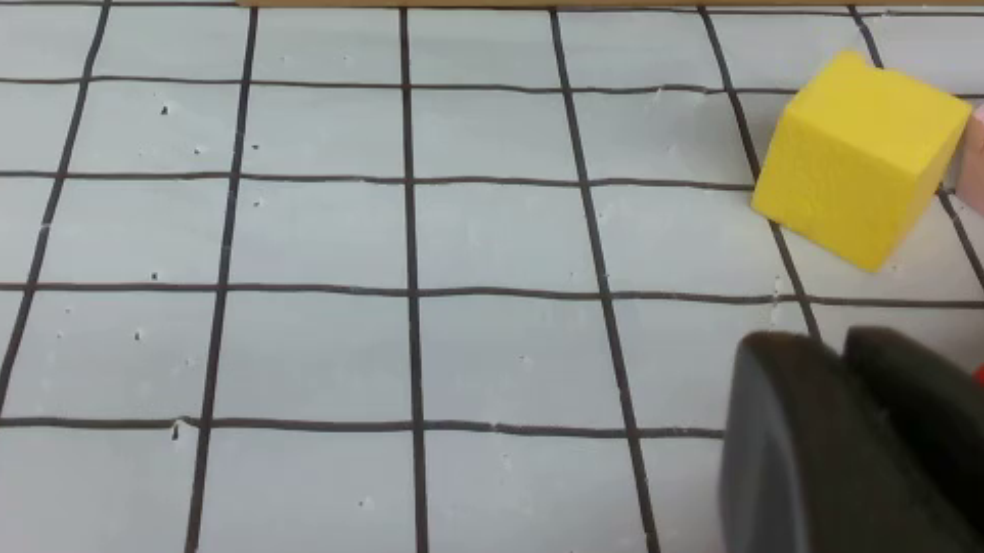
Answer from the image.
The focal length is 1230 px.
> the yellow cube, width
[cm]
4.4 cm
